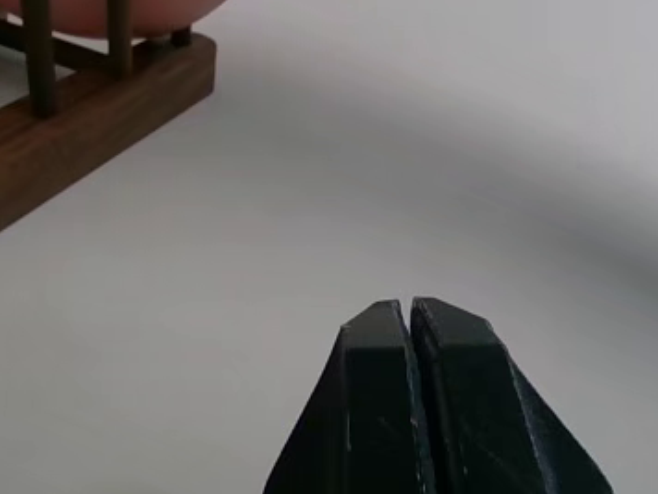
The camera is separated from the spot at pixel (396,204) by 0.249 metres.
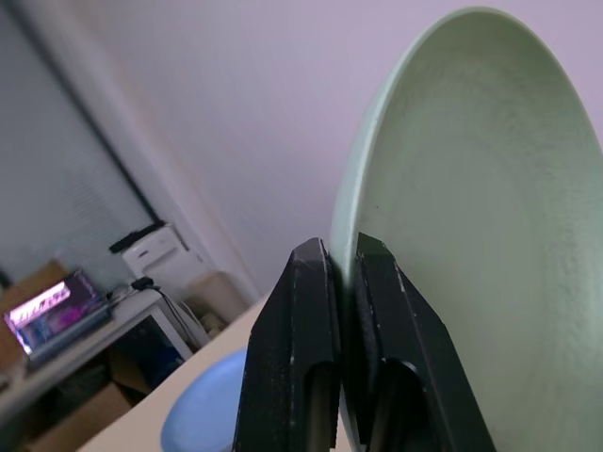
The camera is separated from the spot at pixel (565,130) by 0.172 metres.
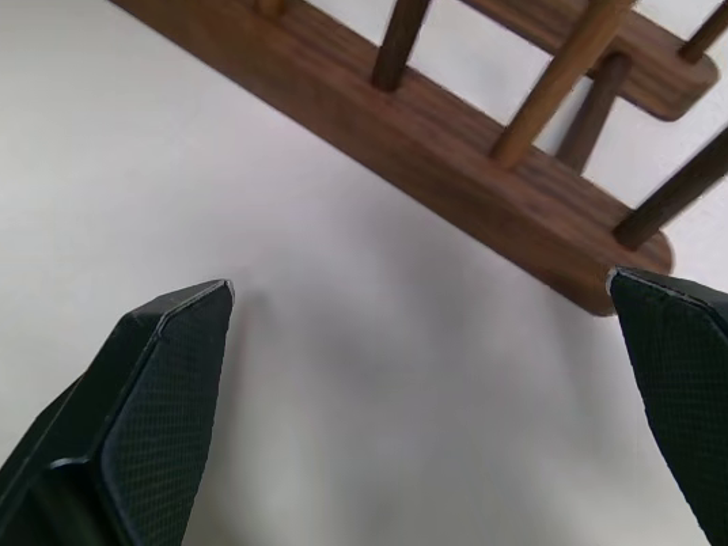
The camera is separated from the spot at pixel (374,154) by 0.143 metres.
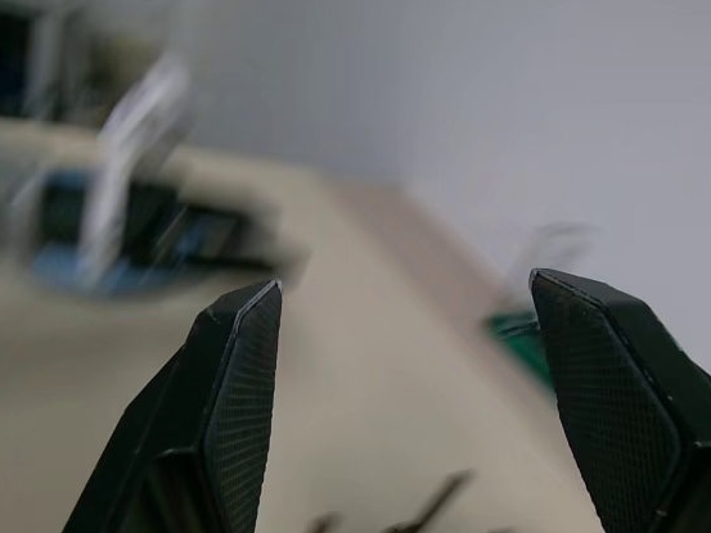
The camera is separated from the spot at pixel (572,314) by 0.083 metres.
